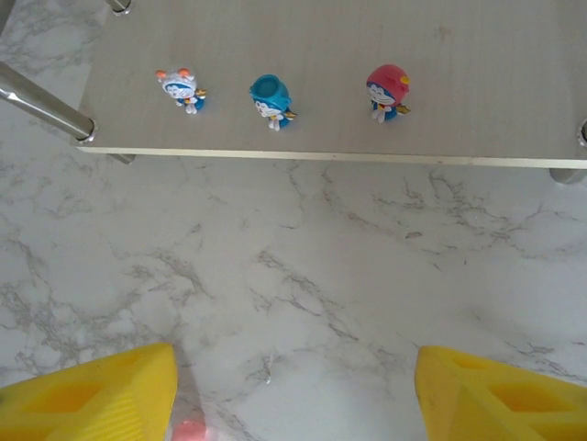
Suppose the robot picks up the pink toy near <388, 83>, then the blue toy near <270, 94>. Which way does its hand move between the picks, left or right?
left

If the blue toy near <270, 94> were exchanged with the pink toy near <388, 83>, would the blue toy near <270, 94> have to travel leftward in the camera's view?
no

